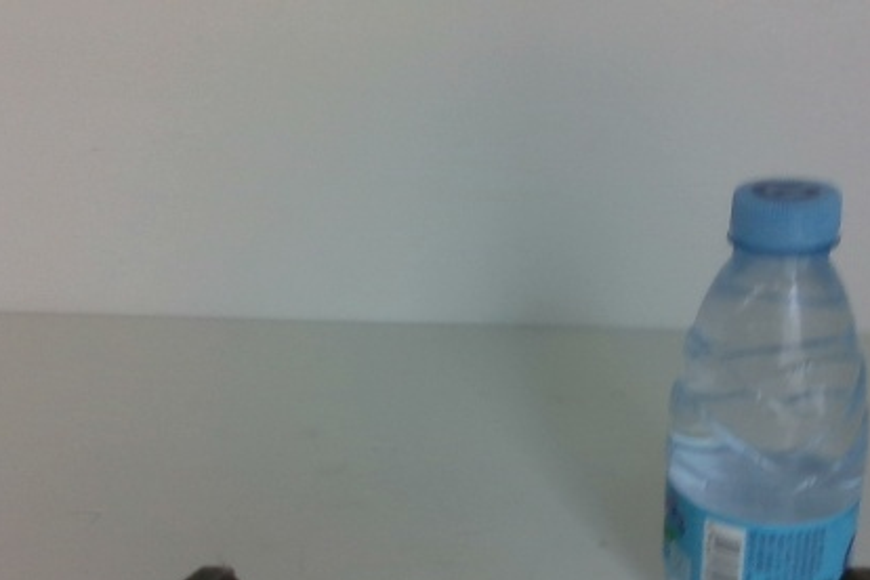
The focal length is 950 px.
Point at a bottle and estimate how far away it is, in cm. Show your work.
Position in the image: (770, 417)
Edge pixels: (670, 410), (867, 420)
Size in pixels = √((867 - 670)² + (420 - 410)²) = 197 px
Real size ≈ 6.0 cm
Depth = focal length · real size / size in pixels = 950 · 6.0 / 197 = 28.9 cm
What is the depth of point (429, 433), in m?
0.473
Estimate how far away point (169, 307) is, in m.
0.630
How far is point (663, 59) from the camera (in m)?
0.505
